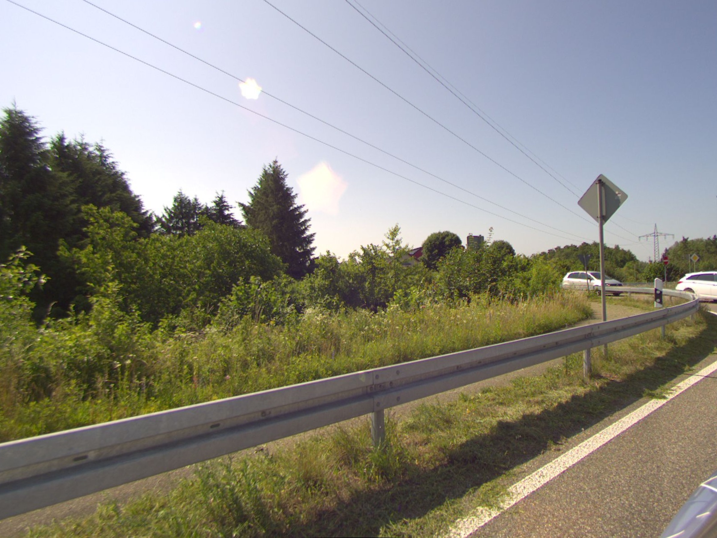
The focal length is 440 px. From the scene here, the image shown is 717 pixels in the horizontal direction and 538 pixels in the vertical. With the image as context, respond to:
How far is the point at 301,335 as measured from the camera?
8186mm

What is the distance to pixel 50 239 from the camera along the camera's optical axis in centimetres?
2572

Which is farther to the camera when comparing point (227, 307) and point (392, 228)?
point (392, 228)

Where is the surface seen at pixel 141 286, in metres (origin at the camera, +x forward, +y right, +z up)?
(21.40, -10.44, -0.80)

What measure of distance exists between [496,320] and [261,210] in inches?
1394

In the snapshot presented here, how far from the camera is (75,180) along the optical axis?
99.2ft

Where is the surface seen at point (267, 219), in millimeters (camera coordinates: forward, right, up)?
(41415, -8441, 4422)

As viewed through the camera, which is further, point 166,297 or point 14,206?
point 14,206

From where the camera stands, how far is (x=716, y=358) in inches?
293

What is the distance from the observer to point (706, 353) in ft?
25.6

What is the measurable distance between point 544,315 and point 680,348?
481 centimetres

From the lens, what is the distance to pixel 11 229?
2560 cm

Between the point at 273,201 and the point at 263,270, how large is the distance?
1848 centimetres

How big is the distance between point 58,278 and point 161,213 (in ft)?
121

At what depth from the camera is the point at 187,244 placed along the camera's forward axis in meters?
25.2

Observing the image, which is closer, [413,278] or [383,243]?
[383,243]

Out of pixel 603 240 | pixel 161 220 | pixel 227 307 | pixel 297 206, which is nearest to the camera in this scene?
pixel 603 240

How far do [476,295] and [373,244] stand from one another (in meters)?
8.42

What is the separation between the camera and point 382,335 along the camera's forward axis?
8.76 m

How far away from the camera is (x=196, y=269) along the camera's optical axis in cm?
2196

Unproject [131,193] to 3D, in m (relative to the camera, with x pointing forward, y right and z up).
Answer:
(45.51, -23.33, 7.47)

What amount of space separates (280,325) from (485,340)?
15.2ft

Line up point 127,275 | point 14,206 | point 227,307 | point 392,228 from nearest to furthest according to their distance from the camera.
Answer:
1. point 227,307
2. point 127,275
3. point 392,228
4. point 14,206
